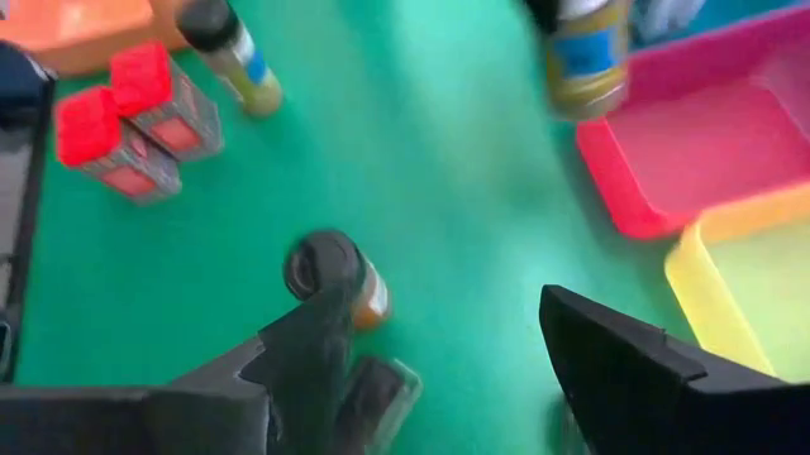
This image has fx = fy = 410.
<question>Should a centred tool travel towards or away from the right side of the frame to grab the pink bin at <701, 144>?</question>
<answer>towards</answer>
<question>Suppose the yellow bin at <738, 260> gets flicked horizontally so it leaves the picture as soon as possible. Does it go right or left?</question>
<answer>right</answer>
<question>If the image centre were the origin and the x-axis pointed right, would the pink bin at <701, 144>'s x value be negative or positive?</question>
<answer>positive</answer>
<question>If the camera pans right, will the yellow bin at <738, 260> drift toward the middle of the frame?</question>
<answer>yes</answer>
